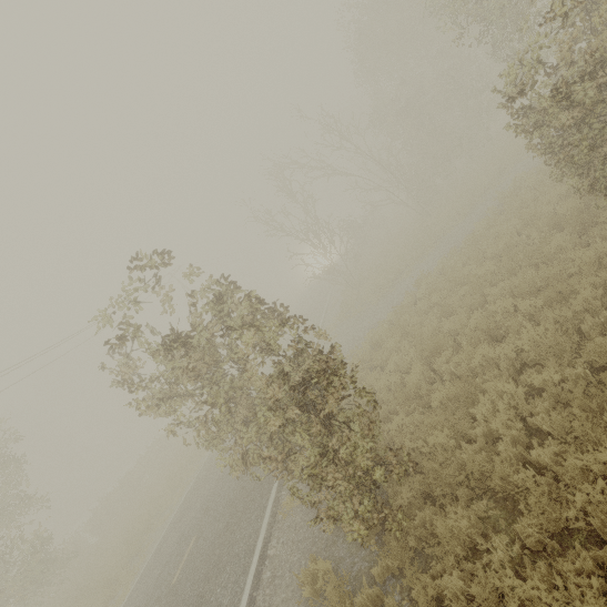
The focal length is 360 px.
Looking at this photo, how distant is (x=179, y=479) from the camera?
764 inches

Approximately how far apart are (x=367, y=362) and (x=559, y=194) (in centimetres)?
799

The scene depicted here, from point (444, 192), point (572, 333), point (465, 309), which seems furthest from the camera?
point (444, 192)

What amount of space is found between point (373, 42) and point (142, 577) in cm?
3295

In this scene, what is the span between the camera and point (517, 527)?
3.95m

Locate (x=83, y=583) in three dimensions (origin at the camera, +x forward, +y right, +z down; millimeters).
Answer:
(17543, -10779, 13802)

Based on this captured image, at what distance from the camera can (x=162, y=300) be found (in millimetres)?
6727

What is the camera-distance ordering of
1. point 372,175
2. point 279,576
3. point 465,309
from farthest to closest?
point 372,175, point 465,309, point 279,576

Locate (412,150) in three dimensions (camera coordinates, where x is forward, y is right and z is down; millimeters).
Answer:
(25387, 7827, -10892)

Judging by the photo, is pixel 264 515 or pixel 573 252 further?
pixel 264 515

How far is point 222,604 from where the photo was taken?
24.7 ft

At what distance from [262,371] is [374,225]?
1970cm

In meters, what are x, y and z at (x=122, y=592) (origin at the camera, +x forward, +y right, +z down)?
(12.54, -6.37, 10.23)

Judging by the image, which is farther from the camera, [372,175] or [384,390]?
[372,175]

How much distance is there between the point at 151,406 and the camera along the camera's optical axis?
797 centimetres

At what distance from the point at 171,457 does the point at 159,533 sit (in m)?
11.2

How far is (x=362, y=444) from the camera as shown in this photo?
5140 mm

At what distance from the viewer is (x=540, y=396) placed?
233 inches

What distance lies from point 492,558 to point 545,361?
3255 millimetres

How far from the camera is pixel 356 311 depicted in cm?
1875

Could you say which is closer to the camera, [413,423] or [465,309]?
[413,423]
